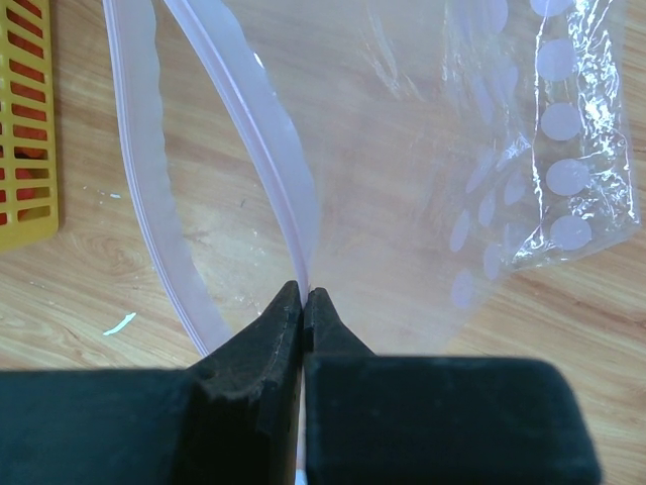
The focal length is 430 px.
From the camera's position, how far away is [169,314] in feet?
1.174

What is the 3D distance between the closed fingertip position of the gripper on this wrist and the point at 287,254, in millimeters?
200

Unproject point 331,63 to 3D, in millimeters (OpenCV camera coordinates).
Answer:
(7, -138, 333)

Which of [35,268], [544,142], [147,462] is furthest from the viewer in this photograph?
[35,268]

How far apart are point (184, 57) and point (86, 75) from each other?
0.081 metres

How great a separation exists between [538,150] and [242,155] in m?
0.229

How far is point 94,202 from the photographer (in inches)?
13.86

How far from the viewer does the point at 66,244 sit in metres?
0.357

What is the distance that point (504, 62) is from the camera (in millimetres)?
325

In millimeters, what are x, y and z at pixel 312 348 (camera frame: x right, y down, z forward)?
(-2, 22, 92)

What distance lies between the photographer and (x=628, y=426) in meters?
0.347

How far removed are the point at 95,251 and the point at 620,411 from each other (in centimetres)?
44.7

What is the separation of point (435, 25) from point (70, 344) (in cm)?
39.3

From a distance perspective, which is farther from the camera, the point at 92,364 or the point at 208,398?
the point at 92,364

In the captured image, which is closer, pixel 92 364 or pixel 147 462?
pixel 147 462

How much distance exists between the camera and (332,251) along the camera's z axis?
346 mm

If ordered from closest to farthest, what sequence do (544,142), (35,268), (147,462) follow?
(147,462)
(544,142)
(35,268)

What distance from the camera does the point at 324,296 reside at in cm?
13.0

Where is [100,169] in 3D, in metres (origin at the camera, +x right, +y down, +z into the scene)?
(-0.181, -0.059, 0.349)

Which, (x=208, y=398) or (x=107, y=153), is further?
(x=107, y=153)

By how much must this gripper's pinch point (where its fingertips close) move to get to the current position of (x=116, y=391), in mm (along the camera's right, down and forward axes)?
(-10, -6, -117)

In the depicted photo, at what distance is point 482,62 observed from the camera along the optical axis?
1.071ft

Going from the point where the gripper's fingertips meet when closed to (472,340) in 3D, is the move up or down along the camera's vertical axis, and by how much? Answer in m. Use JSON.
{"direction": "down", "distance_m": 0.061}

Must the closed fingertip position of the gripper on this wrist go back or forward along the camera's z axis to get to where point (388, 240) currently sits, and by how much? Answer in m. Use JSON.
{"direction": "forward", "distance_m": 0.194}

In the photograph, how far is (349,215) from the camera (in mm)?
343

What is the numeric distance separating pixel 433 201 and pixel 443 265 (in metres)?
0.051

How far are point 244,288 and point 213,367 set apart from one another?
0.909 feet
